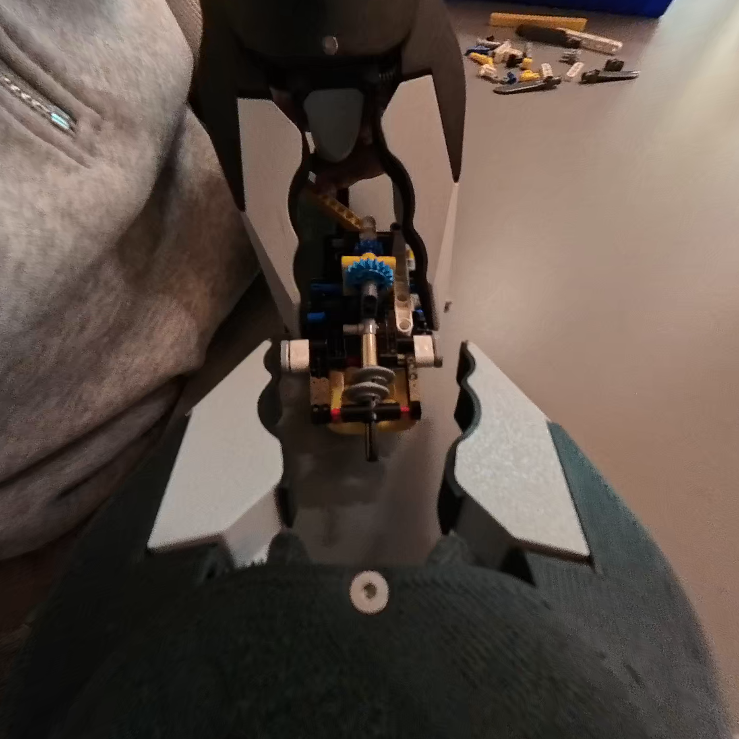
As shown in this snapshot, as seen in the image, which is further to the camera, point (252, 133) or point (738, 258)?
point (738, 258)

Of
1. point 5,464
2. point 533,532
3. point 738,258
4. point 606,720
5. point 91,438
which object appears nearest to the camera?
point 606,720

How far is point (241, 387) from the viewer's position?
0.100 metres

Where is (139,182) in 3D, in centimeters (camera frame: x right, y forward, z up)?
(-8.9, 12.6, 7.2)

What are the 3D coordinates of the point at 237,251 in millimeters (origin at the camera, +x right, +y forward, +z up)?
(-72, 178, 65)

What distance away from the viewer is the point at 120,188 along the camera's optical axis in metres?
0.118

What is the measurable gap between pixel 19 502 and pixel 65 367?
0.067m

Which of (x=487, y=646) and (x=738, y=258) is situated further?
(x=738, y=258)

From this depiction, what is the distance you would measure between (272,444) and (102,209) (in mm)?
106

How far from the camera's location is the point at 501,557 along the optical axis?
6.5cm

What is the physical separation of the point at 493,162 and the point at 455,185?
0.166 meters

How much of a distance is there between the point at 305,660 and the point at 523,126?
37.9cm

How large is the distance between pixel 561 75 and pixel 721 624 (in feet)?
1.421

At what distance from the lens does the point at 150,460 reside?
0.251 ft

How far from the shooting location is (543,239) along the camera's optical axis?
227 millimetres

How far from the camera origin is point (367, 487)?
0.156 metres

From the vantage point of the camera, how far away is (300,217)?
235 mm

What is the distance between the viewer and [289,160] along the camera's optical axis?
0.132 m

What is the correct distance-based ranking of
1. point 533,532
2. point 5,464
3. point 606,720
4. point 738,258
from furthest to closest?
1. point 738,258
2. point 5,464
3. point 533,532
4. point 606,720

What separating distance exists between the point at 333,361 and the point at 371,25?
128mm

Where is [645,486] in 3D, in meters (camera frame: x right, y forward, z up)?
(0.132, 0.155, -0.056)

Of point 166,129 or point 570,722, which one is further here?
point 166,129

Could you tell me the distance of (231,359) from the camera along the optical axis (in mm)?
186
